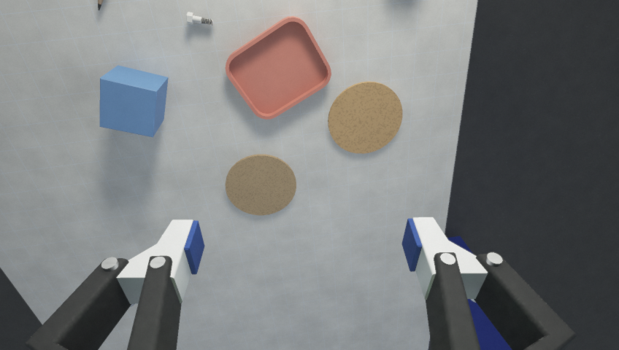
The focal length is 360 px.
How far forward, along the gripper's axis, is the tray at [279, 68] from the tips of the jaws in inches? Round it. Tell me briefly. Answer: 11 inches in the pointing direction.
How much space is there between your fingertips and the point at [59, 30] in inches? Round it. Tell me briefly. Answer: That's about 14 inches.
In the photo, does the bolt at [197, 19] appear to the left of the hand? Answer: Yep.
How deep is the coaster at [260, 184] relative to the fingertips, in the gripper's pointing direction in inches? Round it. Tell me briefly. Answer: It's 10 inches.
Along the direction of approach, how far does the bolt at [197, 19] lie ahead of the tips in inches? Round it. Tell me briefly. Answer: The bolt at [197, 19] is 11 inches ahead.
